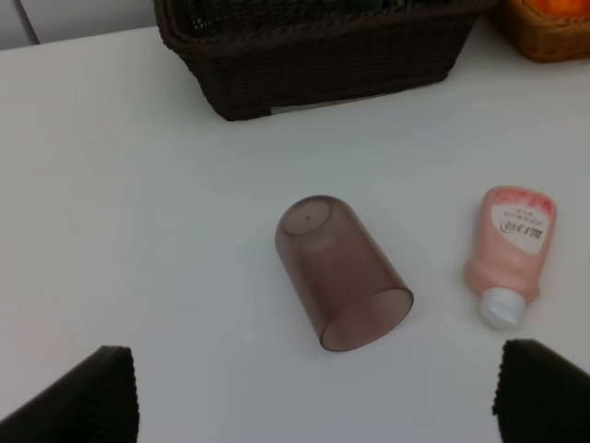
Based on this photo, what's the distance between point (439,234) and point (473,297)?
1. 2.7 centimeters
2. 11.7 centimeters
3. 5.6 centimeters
3
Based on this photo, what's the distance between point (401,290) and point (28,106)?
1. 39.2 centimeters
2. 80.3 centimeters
1
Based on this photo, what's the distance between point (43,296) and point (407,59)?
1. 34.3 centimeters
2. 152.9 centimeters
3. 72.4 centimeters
1
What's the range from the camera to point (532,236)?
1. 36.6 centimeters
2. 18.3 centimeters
1
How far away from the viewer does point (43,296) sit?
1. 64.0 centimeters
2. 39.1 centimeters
2
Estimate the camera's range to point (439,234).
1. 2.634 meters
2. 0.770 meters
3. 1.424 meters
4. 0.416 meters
4
